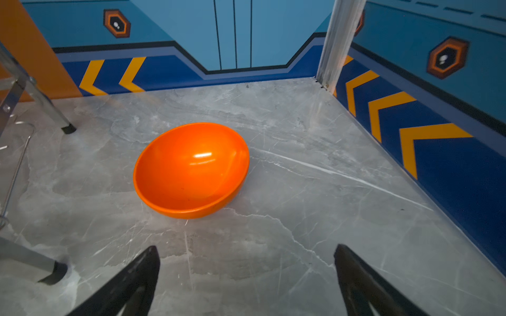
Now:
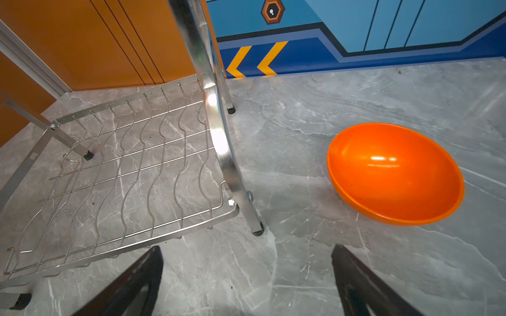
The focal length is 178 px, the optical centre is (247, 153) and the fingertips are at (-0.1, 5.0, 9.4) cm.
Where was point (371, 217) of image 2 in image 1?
[181, 217]
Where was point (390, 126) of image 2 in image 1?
[208, 124]
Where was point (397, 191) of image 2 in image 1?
[211, 183]
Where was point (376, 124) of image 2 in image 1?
[197, 124]
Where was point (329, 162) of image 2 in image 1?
[137, 169]
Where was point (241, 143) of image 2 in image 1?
[71, 166]
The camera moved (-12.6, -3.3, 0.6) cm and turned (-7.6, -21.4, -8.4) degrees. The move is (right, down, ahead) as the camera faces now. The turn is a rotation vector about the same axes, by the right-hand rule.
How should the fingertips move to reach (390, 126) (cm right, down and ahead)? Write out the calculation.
Same point in image 1: (208, 124)
Lens distortion: small
With the camera's turn undone = (208, 124) rotated by (7.6, 21.4, 8.4) degrees = (282, 99)
Shift in x = 282 - 390 = -108 px
Pixels from centre = 282 - 247 = 35 px
Depth = (focal length * move right - pixels from centre * move ahead) / shift = (178 * (-12.6) - 35 * 0.6) / (-108) = (-2242.8 - 21) / (-108) = -2263.8 / (-108) = 21.0 cm
Right of the camera: about 17.0 cm
Down from the camera: about -2.9 cm
From the fingertips = (right, down, depth) - fingertips = (17.0, -2.9, 21.0) - (-0.1, 5.0, 9.4) = (17.1, -7.9, 11.6) cm
Is that point where the fingertips would close? no
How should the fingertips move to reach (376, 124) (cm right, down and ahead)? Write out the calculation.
Same point in image 1: (197, 124)
Lens distortion: small
With the camera's turn undone = (197, 124) rotated by (7.6, 21.4, 8.4) degrees = (271, 98)
Shift in x = 271 - 376 = -105 px
Pixels from centre = 271 - 247 = 24 px
Depth = (focal length * move right - pixels from centre * move ahead) / shift = (178 * (-12.6) - 24 * 0.6) / (-105) = (-2242.8 - 14.4) / (-105) = -2257.2 / (-105) = 21.5 cm
Right of the camera: about 15.8 cm
Down from the camera: about -3.2 cm
From the fingertips = (right, down, depth) - fingertips = (15.8, -3.2, 21.5) - (-0.1, 5.0, 9.4) = (15.9, -8.2, 12.1) cm
Is that point where the fingertips would close? no
